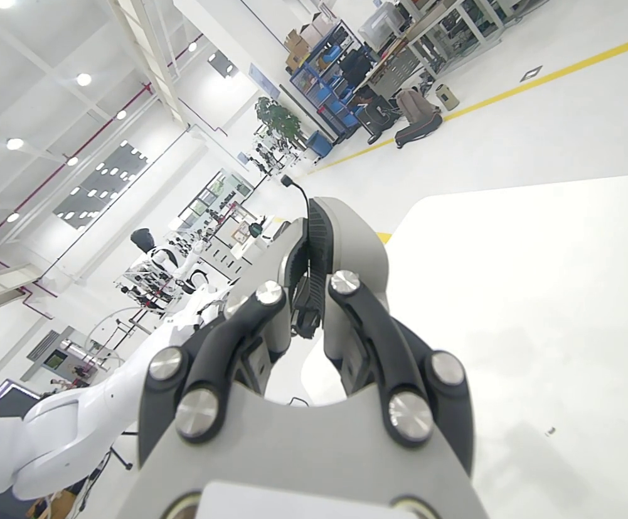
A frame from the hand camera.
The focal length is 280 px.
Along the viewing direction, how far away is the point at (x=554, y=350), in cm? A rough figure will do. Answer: Roughly 38 centimetres from the viewpoint.
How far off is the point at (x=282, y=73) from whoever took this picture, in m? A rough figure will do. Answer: Its depth is about 4.56 metres.
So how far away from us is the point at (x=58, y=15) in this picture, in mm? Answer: I'd say 4020 millimetres.
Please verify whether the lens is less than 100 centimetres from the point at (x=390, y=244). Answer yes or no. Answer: yes
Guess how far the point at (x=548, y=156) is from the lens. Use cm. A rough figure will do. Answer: The depth is 149 centimetres.
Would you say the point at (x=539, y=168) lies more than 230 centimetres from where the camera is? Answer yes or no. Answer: no
